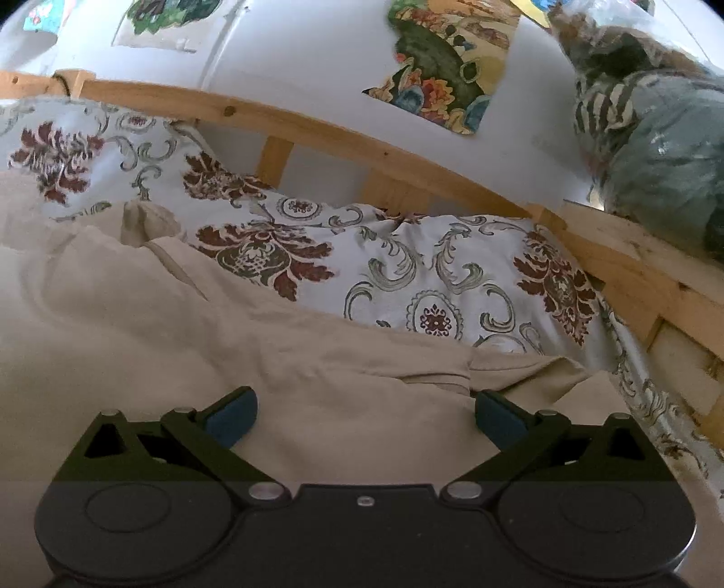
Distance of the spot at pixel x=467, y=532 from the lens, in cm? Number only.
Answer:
4.4
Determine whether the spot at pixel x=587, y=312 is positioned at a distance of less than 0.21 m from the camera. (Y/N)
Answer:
N
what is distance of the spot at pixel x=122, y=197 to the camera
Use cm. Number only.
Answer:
32.2
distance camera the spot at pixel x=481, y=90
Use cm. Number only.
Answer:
54.1
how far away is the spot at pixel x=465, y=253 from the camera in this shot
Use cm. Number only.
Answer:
41.4
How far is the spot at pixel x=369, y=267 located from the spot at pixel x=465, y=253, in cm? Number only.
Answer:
13.6
